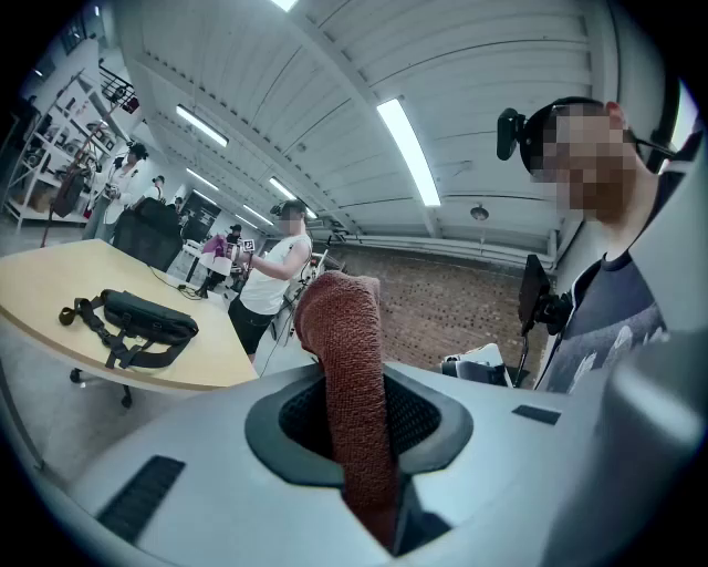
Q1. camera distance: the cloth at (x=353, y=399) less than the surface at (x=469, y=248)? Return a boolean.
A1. True

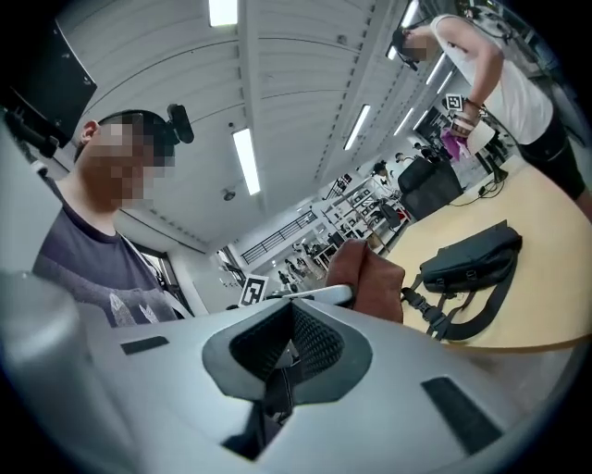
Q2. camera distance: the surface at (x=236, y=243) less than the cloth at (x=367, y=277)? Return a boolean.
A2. False

